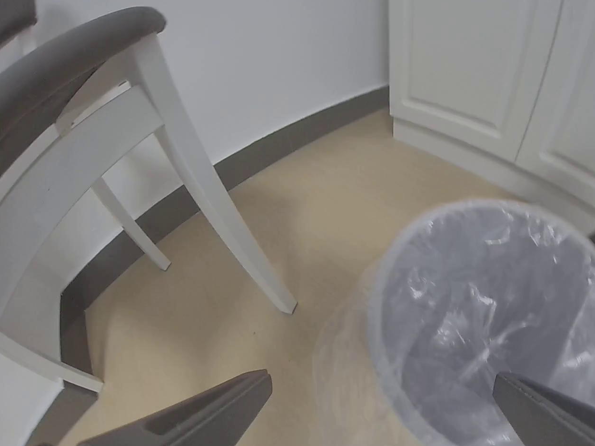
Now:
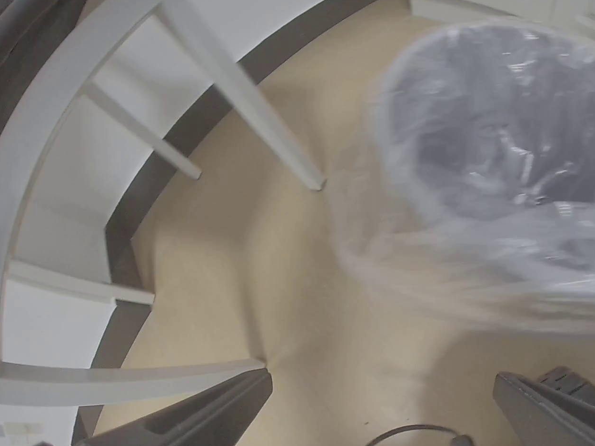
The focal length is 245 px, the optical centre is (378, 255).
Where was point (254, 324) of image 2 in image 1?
hidden
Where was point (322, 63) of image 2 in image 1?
[304, 175]
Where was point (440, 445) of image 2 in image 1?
out of view
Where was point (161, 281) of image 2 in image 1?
[111, 369]
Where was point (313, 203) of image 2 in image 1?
[283, 326]
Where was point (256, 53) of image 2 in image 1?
[239, 156]
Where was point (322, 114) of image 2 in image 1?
[300, 232]
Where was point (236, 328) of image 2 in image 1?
hidden
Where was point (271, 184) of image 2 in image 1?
[241, 297]
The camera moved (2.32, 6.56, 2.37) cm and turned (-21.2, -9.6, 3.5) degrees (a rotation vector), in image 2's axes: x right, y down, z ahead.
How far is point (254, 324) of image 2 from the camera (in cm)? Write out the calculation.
Match in image 1: hidden, so can't triangulate
Estimated depth ≈ 38.4 cm
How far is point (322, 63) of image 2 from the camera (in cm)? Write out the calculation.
Match in image 1: (304, 175)
Lens distortion: too large to triangulate
Estimated depth ≈ 54.4 cm
